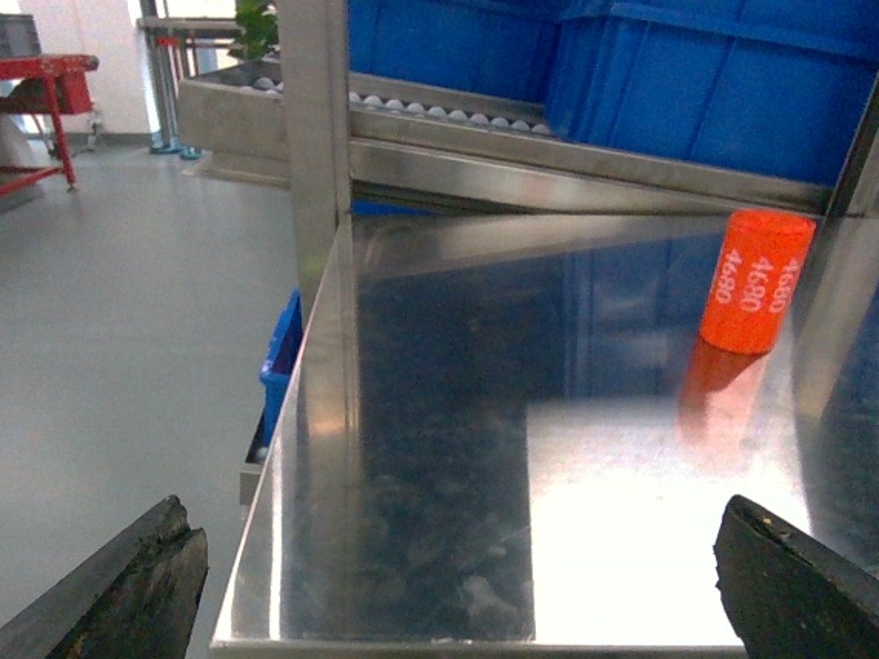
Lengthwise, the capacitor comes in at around 3.7 inches.
